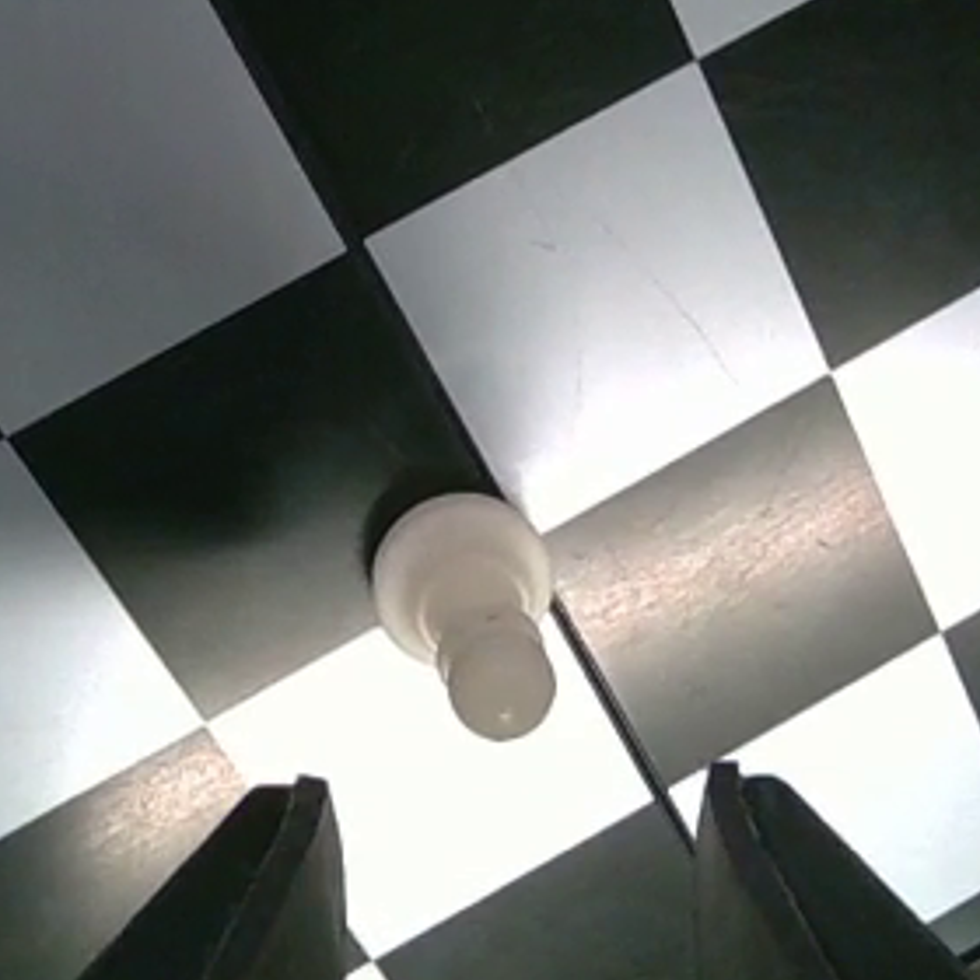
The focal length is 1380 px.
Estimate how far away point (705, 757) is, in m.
0.135
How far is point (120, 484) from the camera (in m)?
0.115
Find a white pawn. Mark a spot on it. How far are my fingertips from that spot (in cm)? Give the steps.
Where the fingertips would meet: pixel (523, 858), depth ≈ 9.5 cm
White pawn: pixel (463, 600), depth ≈ 11.5 cm
Forward = object depth - fingertip depth = 11.5 - 9.5 = 2.0 cm
Right of the fingertips ≈ -0.5 cm
Down from the fingertips ≈ -1.4 cm
Straight-line distance = √(forward² + right² + down²) = √(2.0² + (-0.5)² + (-1.4)²) = 2.5 cm
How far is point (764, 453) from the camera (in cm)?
12.7
